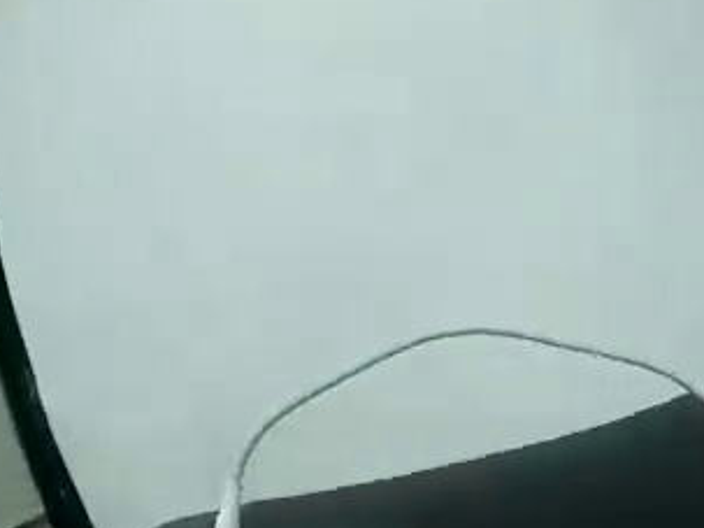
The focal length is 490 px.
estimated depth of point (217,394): 58.3 cm.
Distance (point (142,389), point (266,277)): 24.7 cm.
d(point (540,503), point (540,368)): 16.8 cm.
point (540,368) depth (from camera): 48.2 cm.
